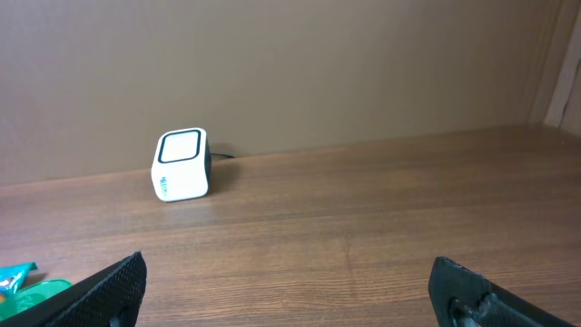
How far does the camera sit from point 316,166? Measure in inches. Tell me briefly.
22.0 in from the camera.

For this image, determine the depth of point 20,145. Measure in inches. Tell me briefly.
Estimated at 24.2 in.

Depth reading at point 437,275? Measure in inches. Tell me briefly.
Approximately 3.6 in.

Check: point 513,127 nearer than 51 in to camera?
yes

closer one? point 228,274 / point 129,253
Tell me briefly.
Looks like point 228,274.

